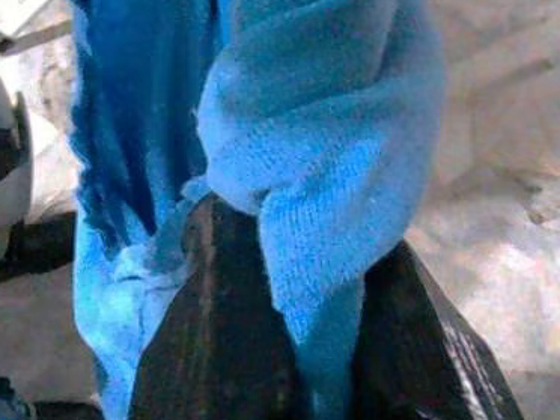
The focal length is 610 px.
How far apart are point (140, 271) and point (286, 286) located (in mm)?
65

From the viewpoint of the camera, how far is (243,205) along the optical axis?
69mm

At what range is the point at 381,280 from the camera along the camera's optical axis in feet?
0.22

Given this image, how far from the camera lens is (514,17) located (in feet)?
3.41

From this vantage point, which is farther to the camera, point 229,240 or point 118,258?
point 118,258

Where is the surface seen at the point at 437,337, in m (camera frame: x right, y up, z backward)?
(0.016, -0.013, -0.064)

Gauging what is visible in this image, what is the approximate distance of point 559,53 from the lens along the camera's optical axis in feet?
3.38

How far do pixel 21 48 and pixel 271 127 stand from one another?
947mm

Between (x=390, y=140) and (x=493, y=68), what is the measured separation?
1.02 m

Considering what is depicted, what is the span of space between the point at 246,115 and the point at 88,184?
73 millimetres

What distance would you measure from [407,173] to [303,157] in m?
0.01

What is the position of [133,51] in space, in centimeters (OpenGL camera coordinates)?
(-3.1, 3.4, -12.7)

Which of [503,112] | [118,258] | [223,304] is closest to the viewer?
[223,304]

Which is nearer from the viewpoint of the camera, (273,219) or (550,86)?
(273,219)

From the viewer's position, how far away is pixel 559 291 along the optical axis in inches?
35.00

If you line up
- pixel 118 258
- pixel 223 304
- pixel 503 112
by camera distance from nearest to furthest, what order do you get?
pixel 223 304, pixel 118 258, pixel 503 112

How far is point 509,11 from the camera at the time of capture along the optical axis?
3.425 ft

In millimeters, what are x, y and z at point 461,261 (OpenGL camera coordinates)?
(257, -73, -882)

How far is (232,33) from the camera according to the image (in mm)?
67

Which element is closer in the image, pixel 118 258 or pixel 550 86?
pixel 118 258

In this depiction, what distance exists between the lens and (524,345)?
853 mm

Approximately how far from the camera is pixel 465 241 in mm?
894

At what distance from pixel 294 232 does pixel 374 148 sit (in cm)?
1.2
